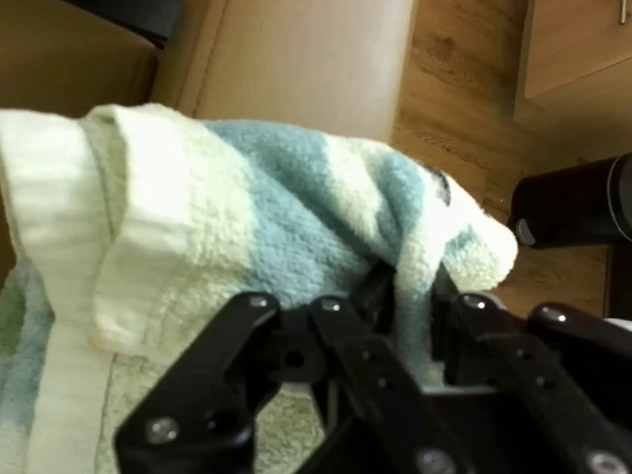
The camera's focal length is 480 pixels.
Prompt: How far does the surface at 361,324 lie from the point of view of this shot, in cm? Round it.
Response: 12 centimetres.

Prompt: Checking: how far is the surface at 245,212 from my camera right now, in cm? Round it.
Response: 14 centimetres.

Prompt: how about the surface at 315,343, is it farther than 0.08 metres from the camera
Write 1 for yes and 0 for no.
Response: 1

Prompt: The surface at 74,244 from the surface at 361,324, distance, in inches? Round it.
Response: 3 inches.

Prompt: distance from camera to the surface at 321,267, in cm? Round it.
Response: 15 centimetres.

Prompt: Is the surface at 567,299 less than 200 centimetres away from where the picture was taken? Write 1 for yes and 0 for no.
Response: 1

